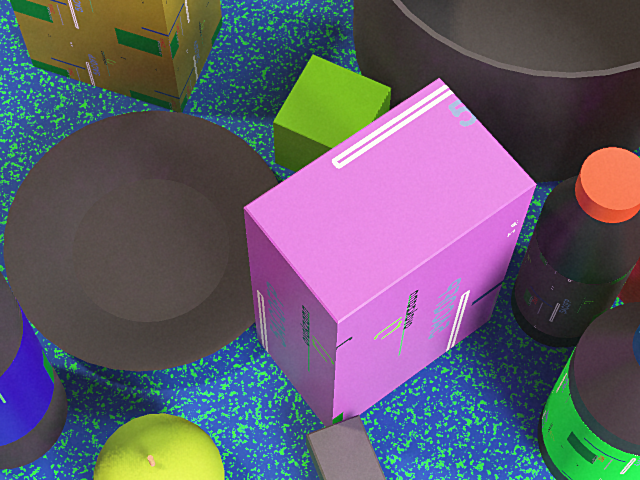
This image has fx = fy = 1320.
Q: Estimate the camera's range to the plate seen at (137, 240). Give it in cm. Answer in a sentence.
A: The plate seen at (137, 240) sits about 70.8 cm away.
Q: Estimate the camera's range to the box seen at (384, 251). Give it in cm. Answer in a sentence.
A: The box seen at (384, 251) sits about 53.7 cm away.
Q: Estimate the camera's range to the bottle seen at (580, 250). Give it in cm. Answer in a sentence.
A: The bottle seen at (580, 250) sits about 59.1 cm away.
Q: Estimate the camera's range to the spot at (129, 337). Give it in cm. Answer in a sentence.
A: The spot at (129, 337) sits about 67.9 cm away.
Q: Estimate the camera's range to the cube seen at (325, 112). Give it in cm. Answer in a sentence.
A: The cube seen at (325, 112) sits about 69.3 cm away.
